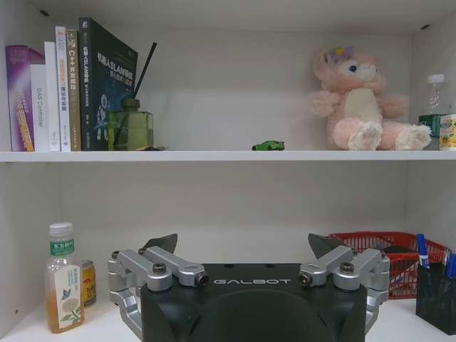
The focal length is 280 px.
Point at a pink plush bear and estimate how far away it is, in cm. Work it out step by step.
Position in the image: (350, 101)
Opposite edges: (309, 98), (407, 98)
Apparent span = 407 − 309 = 98 px
Actual span ≈ 24.5 cm
Depth = focal length × actual span ÷ apparent span = 280 × 24.5 ÷ 98 = 70.0 cm
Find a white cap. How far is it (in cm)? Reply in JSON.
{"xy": [59, 229], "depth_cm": 53.8}
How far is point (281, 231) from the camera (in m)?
0.795
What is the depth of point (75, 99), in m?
0.546
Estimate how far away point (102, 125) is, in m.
0.589
